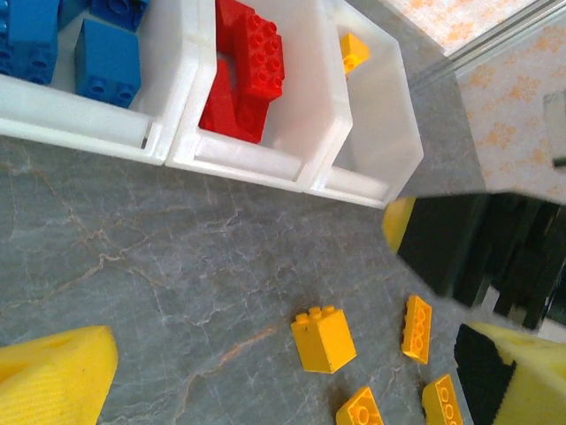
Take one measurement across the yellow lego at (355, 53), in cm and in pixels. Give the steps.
Physical size ≈ 3.3 cm
Edge pixels: (352, 34), (357, 66)
Size in the image = √((357 − 352)² + (66 − 34)²) = 32 px
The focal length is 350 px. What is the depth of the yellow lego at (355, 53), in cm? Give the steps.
Distance = focal length × physical size / size in the image = 350 × 3.3 / 32 = 36.1 cm
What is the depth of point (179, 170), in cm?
25.8
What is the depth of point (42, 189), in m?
0.199
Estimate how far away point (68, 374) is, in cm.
7.7
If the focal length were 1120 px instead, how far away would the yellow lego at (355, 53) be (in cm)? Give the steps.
Distance = focal length × physical size / size in the image = 1120 × 3.3 / 32 = 115.5 cm
